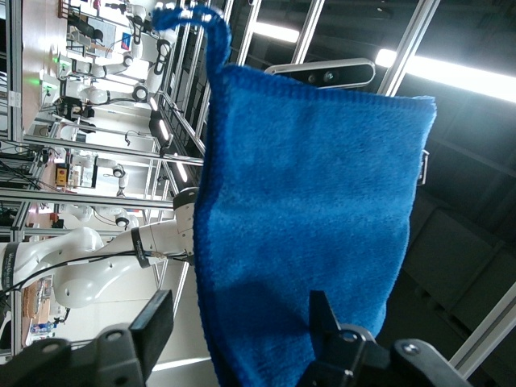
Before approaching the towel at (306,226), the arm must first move 3.3 cm right and 4.9 cm up.
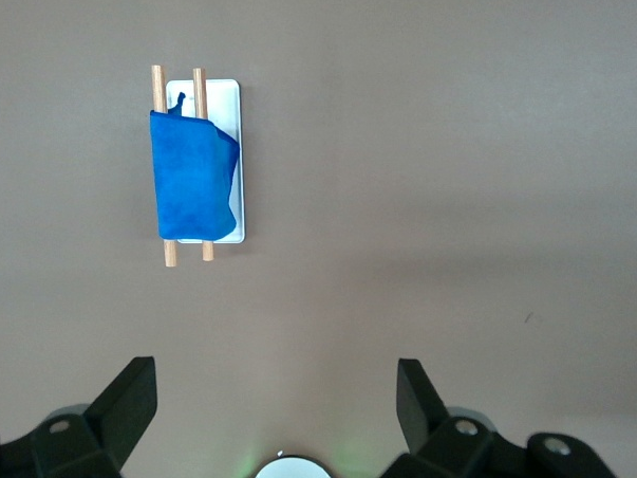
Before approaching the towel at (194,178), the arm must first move 12.2 cm left and 9.4 cm up.
